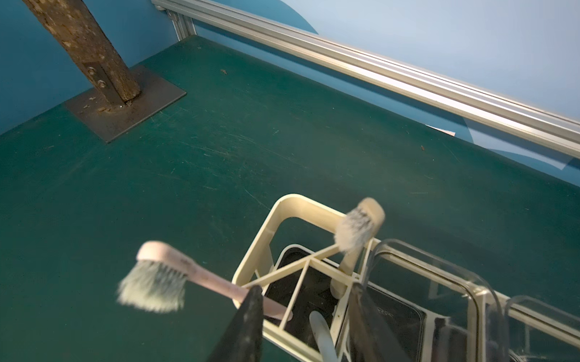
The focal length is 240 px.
* **range to the spot at column 106, row 132:** 38.2 cm
* **direct distance the spot at column 260, row 246–the spot at column 315, row 134:** 24.9 cm
* **the spot at column 566, row 263 camera distance:** 26.6 cm
* **the spot at column 253, row 313 ↔ the spot at column 106, row 132 distance:** 41.9 cm
